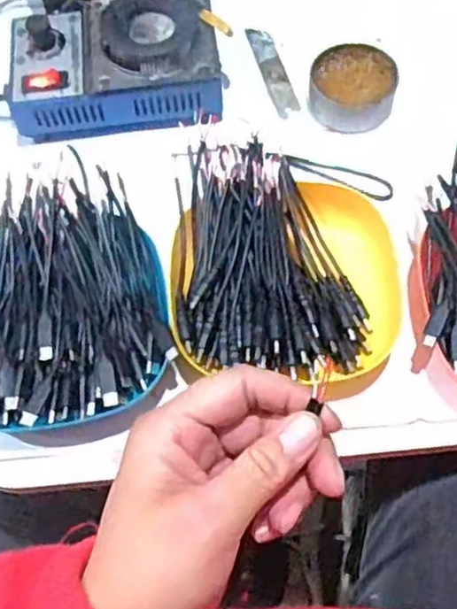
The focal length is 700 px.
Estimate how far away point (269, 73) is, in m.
0.541
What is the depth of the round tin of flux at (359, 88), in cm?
51.5
